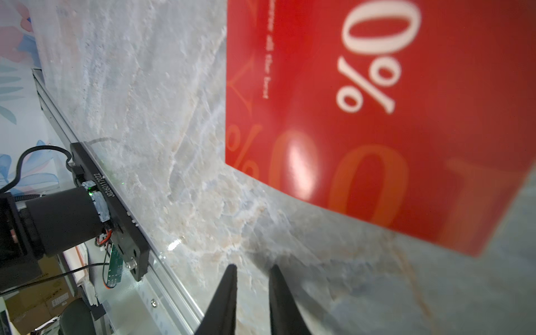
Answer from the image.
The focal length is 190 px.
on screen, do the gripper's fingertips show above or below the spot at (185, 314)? above
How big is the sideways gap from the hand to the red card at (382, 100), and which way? 35 millimetres right
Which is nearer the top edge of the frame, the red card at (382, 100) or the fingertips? the red card at (382, 100)
